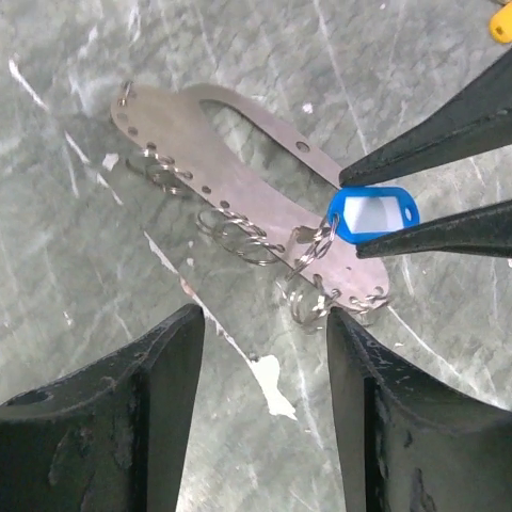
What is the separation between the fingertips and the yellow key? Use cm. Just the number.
30.1
